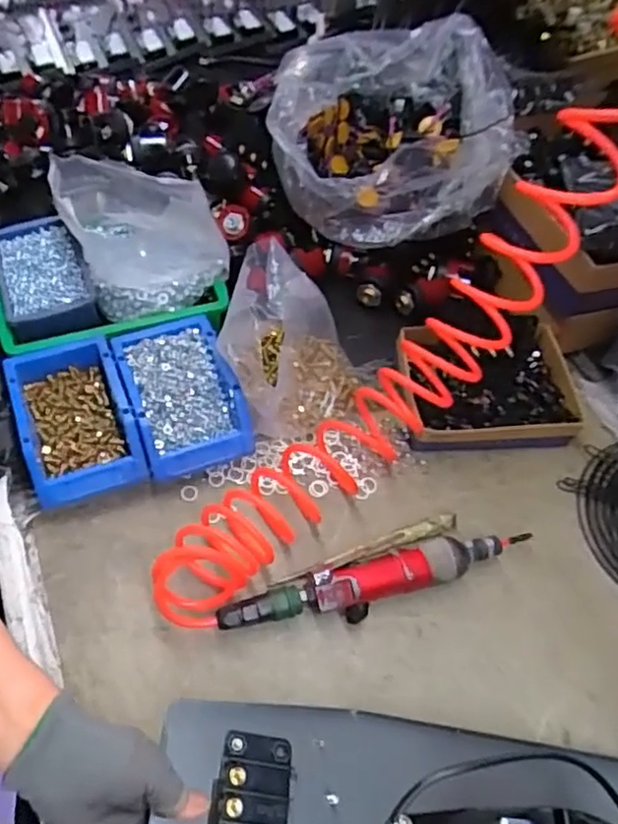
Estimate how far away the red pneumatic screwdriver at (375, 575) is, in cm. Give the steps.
Edge pixels: (219, 629), (530, 533)
Actual size across the view ≈ 29.2 cm
Size in the image = √((530 - 219)² + (629 - 533)²) = 325 px
Focal length ≈ 660 px
Depth = focal length · actual size / size in the image = 660 · 29.2 / 325 = 59.3 cm
